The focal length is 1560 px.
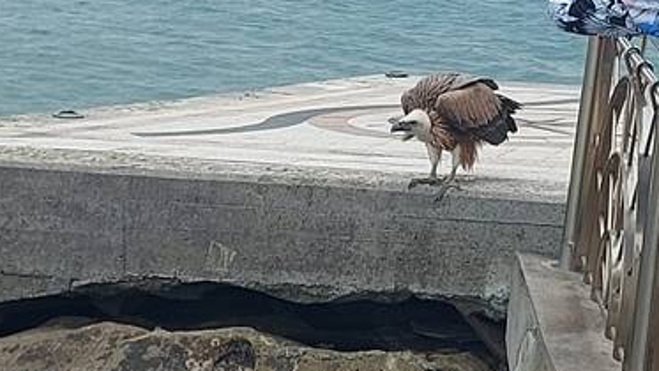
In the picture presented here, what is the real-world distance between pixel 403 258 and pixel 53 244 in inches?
52.1

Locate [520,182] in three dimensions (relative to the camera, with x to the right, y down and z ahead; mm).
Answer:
(734, -10, 5968)

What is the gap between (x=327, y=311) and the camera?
6.08 meters

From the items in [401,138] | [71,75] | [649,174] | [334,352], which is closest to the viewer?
[649,174]

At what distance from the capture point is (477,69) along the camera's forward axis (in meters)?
23.2

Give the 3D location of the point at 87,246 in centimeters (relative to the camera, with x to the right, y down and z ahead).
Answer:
(-91, 23, 592)

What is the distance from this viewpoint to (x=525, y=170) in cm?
654

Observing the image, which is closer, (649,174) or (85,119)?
(649,174)

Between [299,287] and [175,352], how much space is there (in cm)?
62

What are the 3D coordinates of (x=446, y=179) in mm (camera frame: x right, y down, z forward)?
(438, -23, 5841)

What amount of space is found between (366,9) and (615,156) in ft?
79.7

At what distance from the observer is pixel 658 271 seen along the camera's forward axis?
3628 millimetres

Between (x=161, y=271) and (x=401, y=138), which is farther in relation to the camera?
(x=401, y=138)

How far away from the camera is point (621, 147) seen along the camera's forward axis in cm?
432

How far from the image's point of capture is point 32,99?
19334 millimetres

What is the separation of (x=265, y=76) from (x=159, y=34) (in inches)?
131

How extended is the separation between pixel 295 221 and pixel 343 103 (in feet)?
10.1

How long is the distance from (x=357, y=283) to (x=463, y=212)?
1.59 feet

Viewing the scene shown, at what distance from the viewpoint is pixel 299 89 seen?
944cm

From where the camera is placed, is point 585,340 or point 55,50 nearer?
point 585,340

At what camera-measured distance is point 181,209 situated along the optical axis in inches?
231

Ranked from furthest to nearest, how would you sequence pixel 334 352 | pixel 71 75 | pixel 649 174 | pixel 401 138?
1. pixel 71 75
2. pixel 401 138
3. pixel 334 352
4. pixel 649 174

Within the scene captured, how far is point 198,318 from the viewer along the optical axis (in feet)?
20.2
